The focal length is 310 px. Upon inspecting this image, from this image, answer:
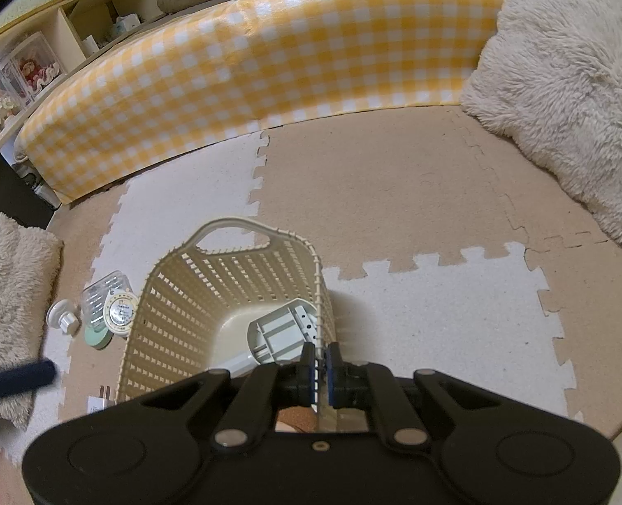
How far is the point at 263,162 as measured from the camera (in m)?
0.42

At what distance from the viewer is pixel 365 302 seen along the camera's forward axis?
261 millimetres

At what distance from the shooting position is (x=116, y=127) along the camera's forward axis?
0.42m

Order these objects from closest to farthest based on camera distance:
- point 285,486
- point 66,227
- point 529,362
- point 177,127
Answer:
1. point 285,486
2. point 529,362
3. point 177,127
4. point 66,227

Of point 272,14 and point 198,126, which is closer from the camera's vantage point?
point 272,14

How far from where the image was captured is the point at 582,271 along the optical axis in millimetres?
215

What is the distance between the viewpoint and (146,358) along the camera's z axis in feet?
0.63

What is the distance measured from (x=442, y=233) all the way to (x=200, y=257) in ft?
0.73

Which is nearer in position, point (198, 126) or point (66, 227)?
point (198, 126)

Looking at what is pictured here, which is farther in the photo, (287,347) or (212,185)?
(212,185)

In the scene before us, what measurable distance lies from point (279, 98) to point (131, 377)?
16.10 inches

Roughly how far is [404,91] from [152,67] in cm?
37.6

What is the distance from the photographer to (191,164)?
1.541 ft

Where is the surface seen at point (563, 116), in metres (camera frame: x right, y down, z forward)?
(0.263, -0.151, 0.217)

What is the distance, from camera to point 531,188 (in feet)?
0.93

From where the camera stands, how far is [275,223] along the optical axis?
342 millimetres

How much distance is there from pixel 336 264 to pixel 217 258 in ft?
0.38

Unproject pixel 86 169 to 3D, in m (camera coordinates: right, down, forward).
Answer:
(-0.454, -0.176, 0.480)

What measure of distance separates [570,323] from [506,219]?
0.13 m

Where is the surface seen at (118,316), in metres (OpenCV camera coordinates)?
(-0.218, 0.067, 0.290)

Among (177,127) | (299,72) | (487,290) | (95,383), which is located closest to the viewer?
(487,290)

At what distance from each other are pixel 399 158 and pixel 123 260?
400 millimetres

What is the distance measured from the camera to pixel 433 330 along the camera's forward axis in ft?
0.76
